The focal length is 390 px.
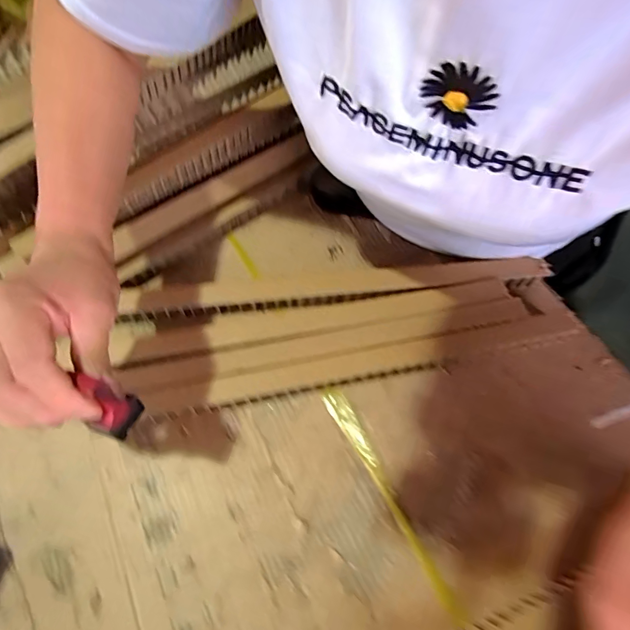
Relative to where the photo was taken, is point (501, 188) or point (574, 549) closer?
point (501, 188)

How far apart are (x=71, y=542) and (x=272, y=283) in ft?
1.019

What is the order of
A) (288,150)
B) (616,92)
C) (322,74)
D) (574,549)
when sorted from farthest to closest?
(288,150) → (574,549) → (322,74) → (616,92)

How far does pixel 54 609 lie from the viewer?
294mm

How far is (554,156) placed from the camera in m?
0.230

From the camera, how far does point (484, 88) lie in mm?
208

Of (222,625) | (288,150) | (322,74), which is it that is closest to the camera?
(322,74)

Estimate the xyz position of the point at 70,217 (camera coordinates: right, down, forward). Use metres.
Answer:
(-0.176, -0.069, 0.272)

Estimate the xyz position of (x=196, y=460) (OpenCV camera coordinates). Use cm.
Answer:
(-11.4, 14.0, 35.7)

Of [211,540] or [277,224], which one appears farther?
[277,224]

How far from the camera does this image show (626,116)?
202 mm

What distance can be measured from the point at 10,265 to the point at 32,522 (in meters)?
0.261

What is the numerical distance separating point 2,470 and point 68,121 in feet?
1.045

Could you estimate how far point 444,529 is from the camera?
0.338m

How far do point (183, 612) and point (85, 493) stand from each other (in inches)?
5.40

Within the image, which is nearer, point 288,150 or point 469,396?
point 469,396

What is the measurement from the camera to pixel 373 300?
43.4 cm

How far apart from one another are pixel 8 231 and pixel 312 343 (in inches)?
13.20

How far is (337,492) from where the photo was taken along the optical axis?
0.349 meters

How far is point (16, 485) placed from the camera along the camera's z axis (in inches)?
13.32

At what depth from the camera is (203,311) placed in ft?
1.383

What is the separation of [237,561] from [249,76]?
21.03 inches

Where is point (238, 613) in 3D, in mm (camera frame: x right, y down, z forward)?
(-64, 246, 303)
